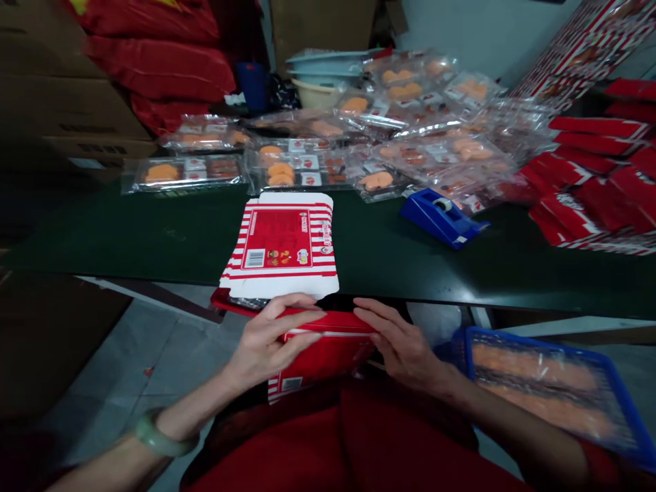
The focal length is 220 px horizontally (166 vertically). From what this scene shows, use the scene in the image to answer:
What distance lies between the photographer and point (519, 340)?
28.52 inches

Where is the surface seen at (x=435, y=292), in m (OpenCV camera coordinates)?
(0.166, 0.095, 0.325)

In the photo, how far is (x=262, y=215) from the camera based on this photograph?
1.315 ft

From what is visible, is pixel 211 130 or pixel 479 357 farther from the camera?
pixel 479 357

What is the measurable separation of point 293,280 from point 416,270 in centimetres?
19.9

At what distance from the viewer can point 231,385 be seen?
0.695ft

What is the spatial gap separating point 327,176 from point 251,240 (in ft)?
0.84

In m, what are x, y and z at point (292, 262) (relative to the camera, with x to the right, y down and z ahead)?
(-0.054, 0.033, 0.334)

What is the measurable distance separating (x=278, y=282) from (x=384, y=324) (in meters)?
0.16

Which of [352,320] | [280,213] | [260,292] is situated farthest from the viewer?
[280,213]

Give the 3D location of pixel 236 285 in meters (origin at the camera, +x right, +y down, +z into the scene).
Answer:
(-0.125, 0.072, 0.305)

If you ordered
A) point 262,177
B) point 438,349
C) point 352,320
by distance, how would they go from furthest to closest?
1. point 438,349
2. point 262,177
3. point 352,320

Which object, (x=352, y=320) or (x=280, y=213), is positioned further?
(x=280, y=213)

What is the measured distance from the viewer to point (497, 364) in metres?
0.69

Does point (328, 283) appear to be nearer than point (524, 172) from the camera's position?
Yes

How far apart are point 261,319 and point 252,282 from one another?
93 mm

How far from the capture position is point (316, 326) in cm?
22.5

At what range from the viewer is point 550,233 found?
1.379 ft

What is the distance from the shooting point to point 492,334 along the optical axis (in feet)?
2.41

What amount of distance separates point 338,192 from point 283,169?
13.8cm

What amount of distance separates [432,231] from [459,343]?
0.68 metres

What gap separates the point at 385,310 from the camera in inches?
9.43

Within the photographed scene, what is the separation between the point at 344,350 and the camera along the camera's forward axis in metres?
0.26
